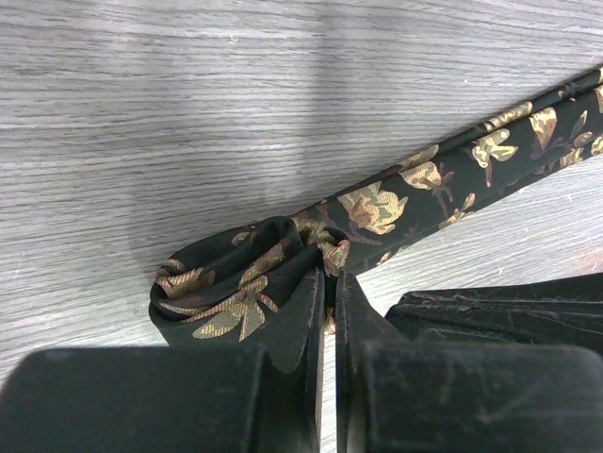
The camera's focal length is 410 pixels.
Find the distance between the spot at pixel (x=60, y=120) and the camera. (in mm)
119 millimeters

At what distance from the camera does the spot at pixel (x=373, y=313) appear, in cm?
10 centimeters

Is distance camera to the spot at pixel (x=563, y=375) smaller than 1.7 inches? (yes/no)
yes

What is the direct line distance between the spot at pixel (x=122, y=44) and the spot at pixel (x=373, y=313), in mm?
101 millimeters

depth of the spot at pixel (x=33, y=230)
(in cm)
13 centimeters

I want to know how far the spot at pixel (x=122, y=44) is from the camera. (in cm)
12 centimeters

